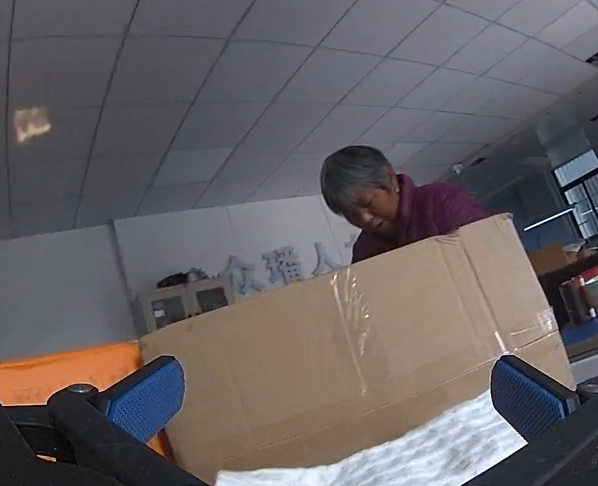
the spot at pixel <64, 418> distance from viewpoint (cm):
7.7
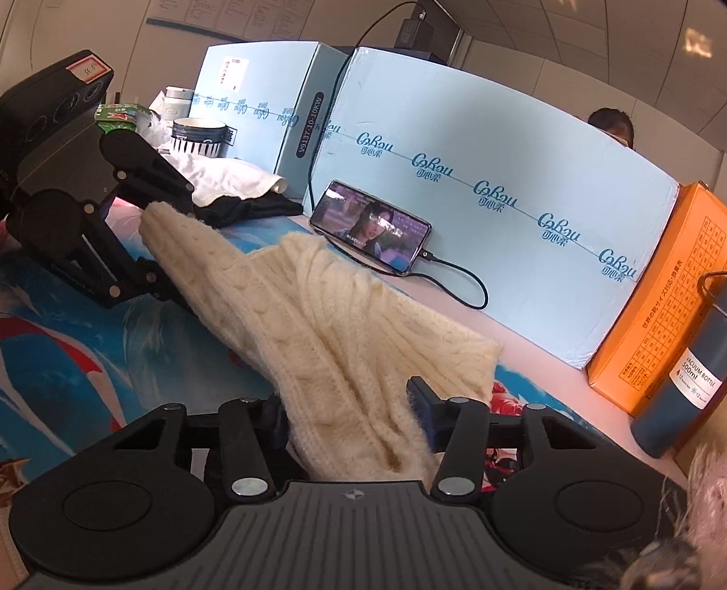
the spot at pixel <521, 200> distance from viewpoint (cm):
37.9
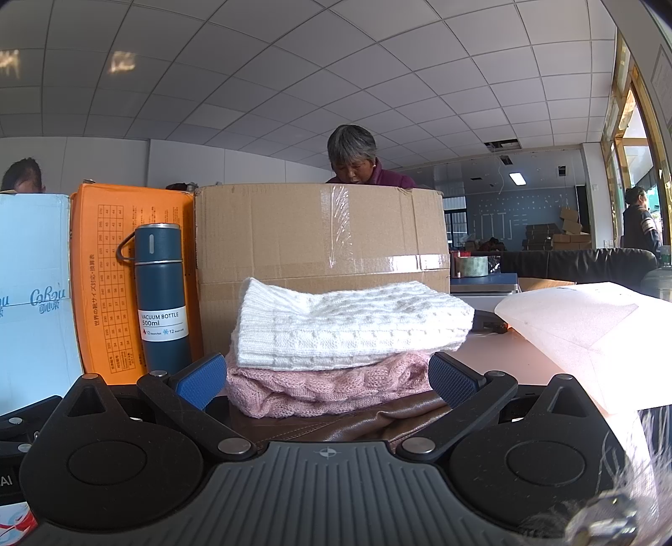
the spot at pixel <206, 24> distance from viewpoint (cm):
159.6
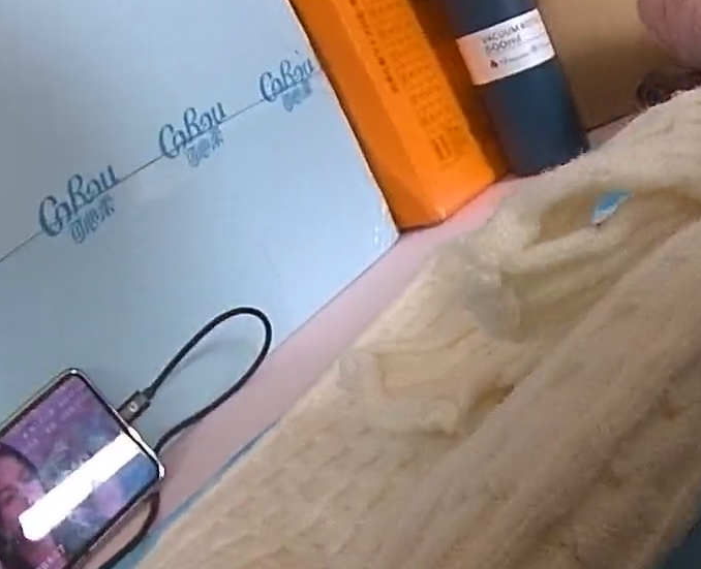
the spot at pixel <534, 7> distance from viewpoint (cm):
54.4
